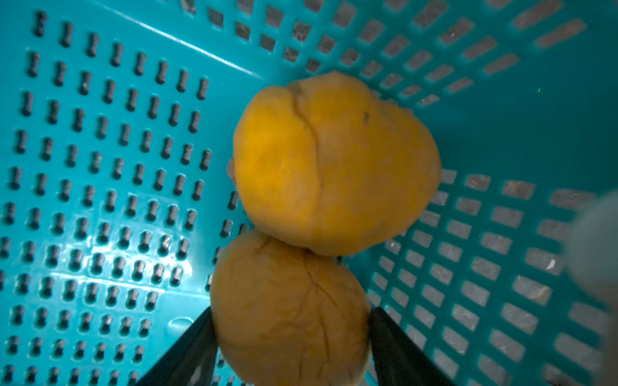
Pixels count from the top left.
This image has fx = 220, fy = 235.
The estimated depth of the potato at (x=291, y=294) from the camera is 78 millimeters.
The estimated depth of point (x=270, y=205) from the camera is 72 millimeters.
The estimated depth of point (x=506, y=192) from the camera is 88 millimeters.
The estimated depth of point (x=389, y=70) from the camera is 87 millimeters.
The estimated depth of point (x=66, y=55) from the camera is 87 millimeters.
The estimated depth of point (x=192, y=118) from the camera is 103 millimeters.
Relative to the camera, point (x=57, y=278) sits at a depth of 103 millimeters.
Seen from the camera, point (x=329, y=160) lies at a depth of 68 millimeters.
